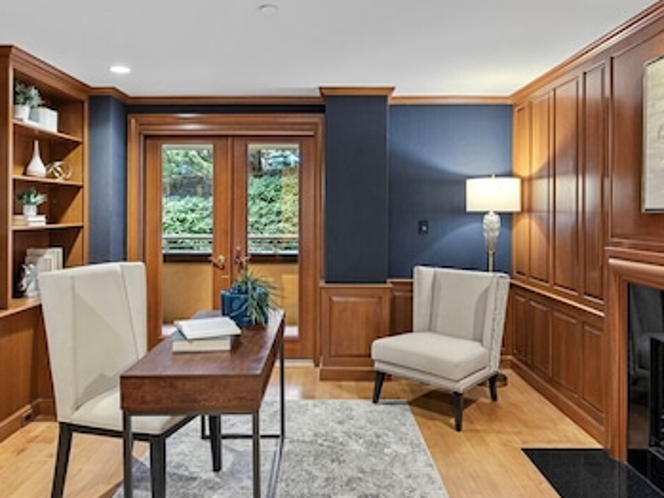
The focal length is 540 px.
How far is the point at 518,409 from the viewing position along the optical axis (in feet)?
13.0

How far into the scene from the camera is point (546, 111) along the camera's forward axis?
13.5 ft

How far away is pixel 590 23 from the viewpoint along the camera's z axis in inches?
115

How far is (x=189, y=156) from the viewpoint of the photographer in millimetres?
4953

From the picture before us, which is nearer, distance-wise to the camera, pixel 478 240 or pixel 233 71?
pixel 233 71

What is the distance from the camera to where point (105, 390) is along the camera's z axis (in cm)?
285

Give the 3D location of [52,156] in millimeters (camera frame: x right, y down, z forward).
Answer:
(-2308, -772, 4379)

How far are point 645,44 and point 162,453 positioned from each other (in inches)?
124

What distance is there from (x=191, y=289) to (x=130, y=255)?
0.63 m

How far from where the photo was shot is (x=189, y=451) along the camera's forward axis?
10.7 ft

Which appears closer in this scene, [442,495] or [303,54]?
[442,495]

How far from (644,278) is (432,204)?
7.66 feet

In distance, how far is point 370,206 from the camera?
4545 mm

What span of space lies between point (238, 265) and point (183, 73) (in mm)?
1813

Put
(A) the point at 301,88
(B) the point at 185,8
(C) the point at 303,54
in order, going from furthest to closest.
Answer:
(A) the point at 301,88
(C) the point at 303,54
(B) the point at 185,8

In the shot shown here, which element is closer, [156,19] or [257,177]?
[156,19]

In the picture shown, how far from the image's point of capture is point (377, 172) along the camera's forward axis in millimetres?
4531

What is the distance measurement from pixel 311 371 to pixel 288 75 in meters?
2.53

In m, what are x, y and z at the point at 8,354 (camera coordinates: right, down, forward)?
(-2.08, 0.67, 3.49)

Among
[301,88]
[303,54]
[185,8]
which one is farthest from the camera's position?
[301,88]

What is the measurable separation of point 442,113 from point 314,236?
5.33ft

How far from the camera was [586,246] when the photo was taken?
3563mm

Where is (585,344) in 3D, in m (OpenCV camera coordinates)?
(1.65, 0.61, 3.59)
